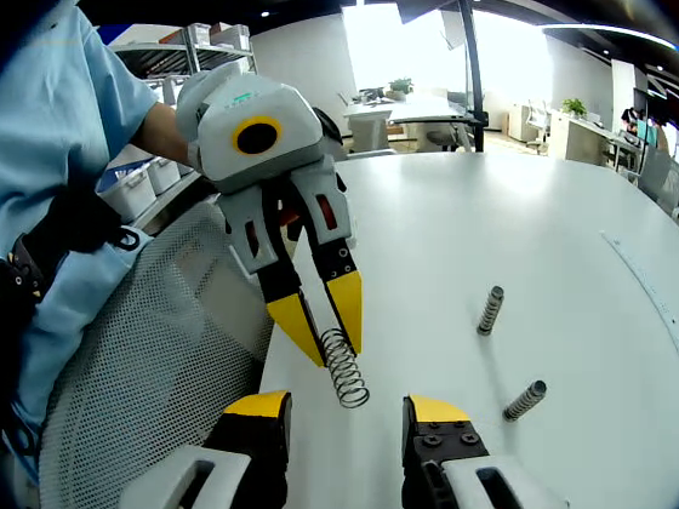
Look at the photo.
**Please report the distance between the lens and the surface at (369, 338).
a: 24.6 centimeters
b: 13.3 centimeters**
a: 24.6 centimeters

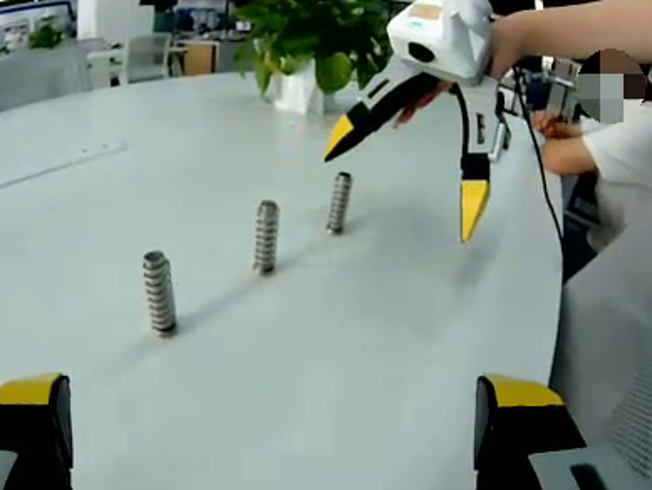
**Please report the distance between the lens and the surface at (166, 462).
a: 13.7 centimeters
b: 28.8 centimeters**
a: 13.7 centimeters

